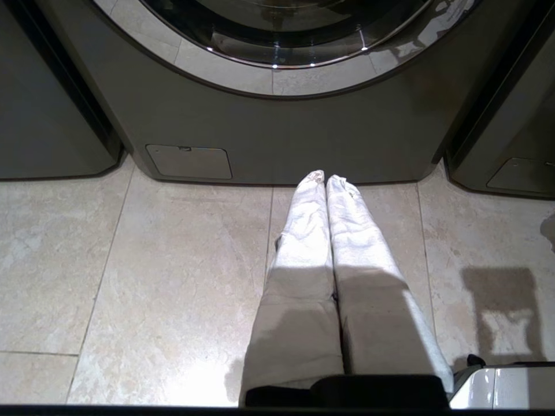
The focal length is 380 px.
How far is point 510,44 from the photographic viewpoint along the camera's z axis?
553mm

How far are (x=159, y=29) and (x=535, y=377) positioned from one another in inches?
25.95

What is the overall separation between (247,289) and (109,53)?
0.478 m

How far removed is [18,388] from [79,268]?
0.237 m

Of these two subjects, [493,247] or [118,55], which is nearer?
[118,55]

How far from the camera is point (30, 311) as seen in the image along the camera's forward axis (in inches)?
30.13

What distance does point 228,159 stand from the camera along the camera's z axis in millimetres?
776

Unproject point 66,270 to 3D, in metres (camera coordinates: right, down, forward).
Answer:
(-0.439, 0.130, 0.797)

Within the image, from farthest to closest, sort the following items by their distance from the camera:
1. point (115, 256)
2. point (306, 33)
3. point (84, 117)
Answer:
point (115, 256), point (84, 117), point (306, 33)

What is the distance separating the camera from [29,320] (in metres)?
0.758

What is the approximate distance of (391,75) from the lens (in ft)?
1.862

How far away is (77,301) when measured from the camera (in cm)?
76.8

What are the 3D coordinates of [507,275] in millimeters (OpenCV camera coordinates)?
(474, 139, 756)

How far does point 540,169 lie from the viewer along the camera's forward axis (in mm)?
736

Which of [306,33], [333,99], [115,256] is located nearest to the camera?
[306,33]

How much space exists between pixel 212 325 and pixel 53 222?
432 mm

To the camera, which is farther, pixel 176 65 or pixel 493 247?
pixel 493 247

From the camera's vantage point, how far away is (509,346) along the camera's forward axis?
69.0 centimetres

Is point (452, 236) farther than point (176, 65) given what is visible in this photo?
Yes

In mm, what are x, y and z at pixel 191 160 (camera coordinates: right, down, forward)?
(-176, -98, 783)

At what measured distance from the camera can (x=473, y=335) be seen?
2.306 feet

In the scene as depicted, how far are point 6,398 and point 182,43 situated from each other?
706mm

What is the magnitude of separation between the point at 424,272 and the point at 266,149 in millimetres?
409
